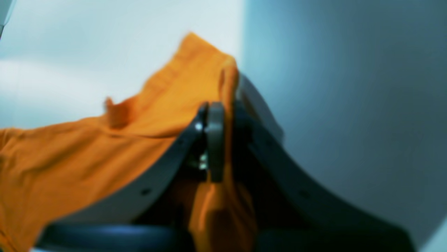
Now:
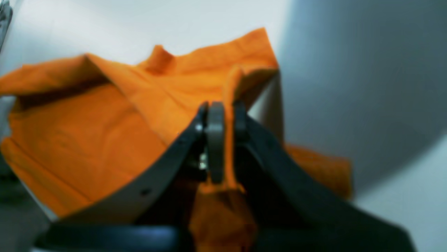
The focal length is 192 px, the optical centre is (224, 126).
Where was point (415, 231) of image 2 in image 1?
out of view
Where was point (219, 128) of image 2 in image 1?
moved
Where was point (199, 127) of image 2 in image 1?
on the gripper
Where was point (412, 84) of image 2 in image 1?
[366, 202]
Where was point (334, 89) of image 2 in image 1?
hidden
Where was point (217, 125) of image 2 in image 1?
moved
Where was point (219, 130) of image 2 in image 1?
moved
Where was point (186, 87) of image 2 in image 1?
hidden
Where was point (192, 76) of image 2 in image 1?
hidden
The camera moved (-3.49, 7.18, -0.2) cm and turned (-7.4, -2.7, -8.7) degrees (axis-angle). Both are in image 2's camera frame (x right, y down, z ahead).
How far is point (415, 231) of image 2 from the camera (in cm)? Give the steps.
Match in image 1: out of view, so can't triangulate
Estimated depth ~ 11.5 cm
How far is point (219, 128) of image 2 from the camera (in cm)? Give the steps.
Match in image 1: it moved, so can't triangulate
Estimated depth ~ 8.8 cm
